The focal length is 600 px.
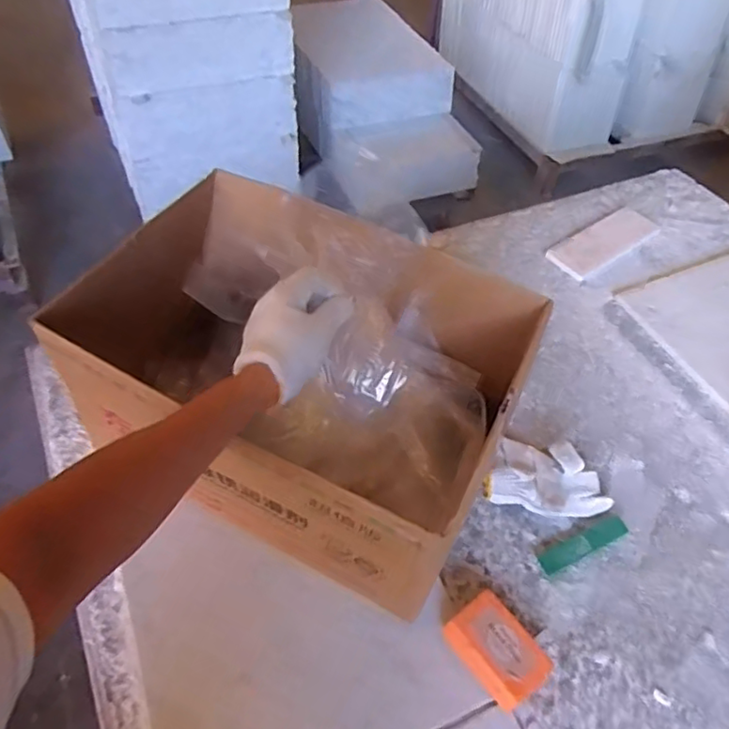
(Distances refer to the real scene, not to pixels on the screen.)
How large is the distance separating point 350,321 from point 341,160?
178.0 cm

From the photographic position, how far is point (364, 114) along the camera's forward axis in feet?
7.185

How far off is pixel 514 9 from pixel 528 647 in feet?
8.339

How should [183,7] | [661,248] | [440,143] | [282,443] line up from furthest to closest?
[440,143], [183,7], [661,248], [282,443]

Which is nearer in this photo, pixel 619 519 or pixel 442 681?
pixel 442 681

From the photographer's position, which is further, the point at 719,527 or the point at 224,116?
the point at 224,116

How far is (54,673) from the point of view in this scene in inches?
49.03

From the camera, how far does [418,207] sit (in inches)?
84.81

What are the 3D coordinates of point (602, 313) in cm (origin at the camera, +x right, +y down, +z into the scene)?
(37.0, -7.9, 93.7)

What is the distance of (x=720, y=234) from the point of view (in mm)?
1082

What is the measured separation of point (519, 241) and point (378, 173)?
49.81 inches

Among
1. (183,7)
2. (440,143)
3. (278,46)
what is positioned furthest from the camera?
(440,143)

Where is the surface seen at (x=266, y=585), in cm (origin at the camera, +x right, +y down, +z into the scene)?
(-9.9, 22.3, 60.9)

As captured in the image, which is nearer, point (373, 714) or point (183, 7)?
point (373, 714)

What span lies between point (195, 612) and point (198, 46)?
4.599 feet

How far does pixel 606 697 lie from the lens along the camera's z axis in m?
0.588

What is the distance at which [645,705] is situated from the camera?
1.917 ft

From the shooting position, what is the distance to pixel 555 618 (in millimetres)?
636

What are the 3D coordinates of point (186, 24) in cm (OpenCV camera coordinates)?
(-43.0, -82.1, 145.8)

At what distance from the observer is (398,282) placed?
663mm

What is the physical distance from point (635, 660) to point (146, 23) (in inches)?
61.71

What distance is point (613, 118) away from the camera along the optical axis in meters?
2.412

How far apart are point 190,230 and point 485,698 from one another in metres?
0.578
